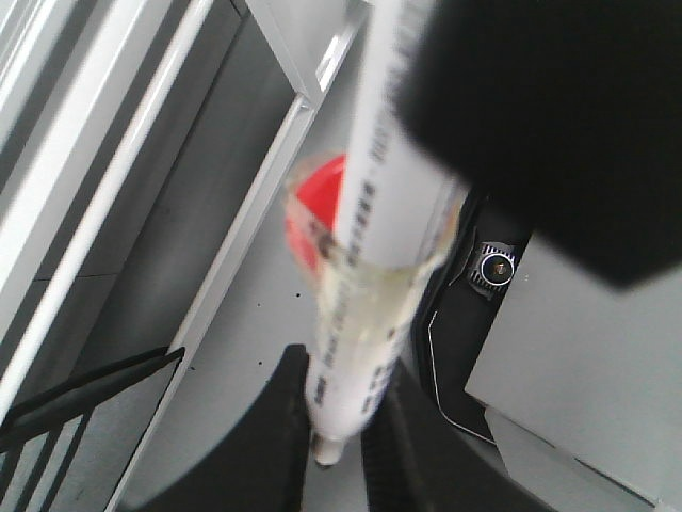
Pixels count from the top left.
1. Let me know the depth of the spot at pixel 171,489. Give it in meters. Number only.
0.06
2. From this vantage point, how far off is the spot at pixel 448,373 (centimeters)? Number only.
89
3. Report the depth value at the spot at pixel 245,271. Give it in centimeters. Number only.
101
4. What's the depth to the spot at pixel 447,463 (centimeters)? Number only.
7
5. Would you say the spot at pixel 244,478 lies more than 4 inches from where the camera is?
No.
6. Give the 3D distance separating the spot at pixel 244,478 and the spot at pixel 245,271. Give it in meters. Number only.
0.97
